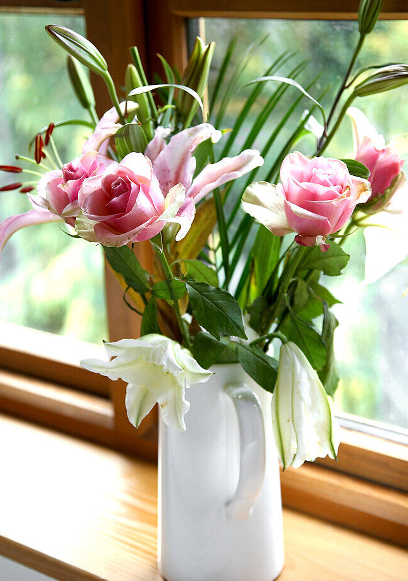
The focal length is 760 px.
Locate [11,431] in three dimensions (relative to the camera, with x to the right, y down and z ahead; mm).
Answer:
(-290, 212, 1139)

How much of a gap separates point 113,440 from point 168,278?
509mm

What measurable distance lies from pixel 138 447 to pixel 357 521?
324 millimetres

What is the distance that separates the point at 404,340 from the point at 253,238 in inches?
8.5

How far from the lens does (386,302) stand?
848mm

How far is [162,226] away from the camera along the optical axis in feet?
1.81

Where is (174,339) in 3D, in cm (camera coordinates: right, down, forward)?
(-3, 5, 71)

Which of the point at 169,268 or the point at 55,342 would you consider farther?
the point at 55,342

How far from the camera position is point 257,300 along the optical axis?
693 mm

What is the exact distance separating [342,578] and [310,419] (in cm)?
28

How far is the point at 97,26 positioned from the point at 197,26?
0.38ft

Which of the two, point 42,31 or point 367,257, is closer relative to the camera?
point 367,257

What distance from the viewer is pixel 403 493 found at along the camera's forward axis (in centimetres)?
85

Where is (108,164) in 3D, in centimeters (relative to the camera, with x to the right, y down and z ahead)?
(-7, -10, 59)

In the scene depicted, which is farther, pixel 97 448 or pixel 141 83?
pixel 97 448

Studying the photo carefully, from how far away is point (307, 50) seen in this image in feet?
2.70

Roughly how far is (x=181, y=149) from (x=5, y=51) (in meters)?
0.63

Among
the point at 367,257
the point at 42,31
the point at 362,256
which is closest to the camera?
the point at 367,257

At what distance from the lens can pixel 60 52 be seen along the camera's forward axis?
41.6 inches

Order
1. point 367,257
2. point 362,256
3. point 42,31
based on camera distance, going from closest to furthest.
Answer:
point 367,257 → point 362,256 → point 42,31

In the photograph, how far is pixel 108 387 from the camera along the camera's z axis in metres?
1.10

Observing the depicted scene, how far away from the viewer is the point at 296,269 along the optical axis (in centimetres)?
67

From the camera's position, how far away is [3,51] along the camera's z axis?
113cm
